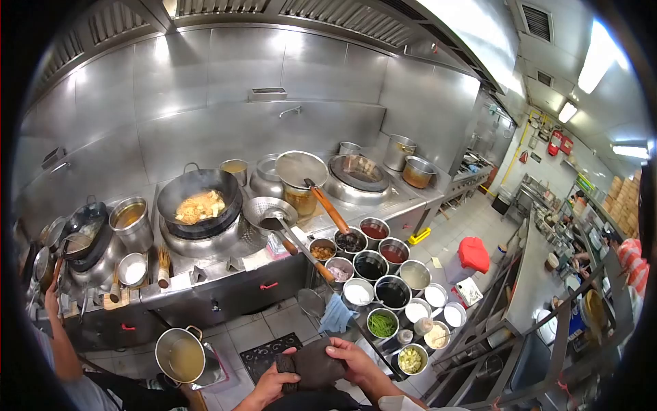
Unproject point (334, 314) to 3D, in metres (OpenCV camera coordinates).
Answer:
(0.002, 0.451, 0.834)

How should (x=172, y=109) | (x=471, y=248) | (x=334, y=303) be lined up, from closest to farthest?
1. (x=334, y=303)
2. (x=172, y=109)
3. (x=471, y=248)

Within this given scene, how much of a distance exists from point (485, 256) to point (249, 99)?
242.1 centimetres

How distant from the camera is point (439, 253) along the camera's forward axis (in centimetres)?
224.8

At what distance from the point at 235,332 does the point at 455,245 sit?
257.5 centimetres

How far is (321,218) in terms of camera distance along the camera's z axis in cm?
126.0

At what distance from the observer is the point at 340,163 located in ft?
5.337

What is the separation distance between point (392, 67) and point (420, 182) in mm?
1247

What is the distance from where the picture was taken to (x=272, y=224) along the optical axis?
1.038 meters

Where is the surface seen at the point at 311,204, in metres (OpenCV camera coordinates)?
(-0.124, -0.032, 1.196)

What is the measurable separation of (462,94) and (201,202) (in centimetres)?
195.0

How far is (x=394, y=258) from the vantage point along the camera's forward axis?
939 millimetres

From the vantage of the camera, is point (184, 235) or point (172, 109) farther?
point (172, 109)

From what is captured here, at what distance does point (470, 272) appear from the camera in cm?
185.8

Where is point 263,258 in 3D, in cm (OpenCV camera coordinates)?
(-30.6, 21.1, 86.7)

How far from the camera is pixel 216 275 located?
29.79 inches

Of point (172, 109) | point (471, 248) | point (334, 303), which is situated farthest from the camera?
point (471, 248)

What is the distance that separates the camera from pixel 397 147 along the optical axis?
5.789 ft

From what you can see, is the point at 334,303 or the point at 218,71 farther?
the point at 218,71

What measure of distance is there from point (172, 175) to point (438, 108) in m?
2.162

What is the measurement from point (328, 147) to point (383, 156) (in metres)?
0.570

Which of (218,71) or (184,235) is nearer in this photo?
(184,235)

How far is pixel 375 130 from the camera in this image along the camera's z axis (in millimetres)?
2084
